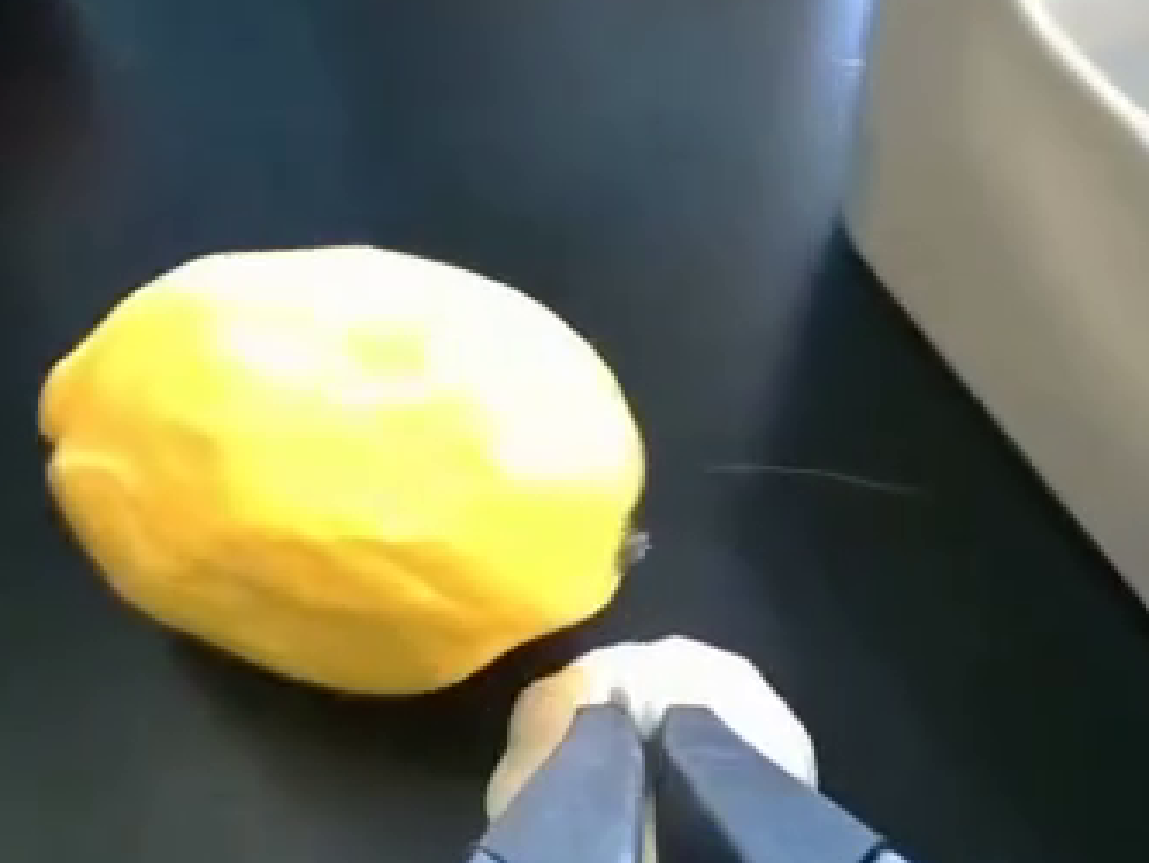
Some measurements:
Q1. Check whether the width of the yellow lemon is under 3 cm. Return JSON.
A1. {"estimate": false}

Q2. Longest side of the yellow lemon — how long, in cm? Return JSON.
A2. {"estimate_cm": 6.7}

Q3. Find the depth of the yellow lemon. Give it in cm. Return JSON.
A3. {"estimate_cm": 11.0}

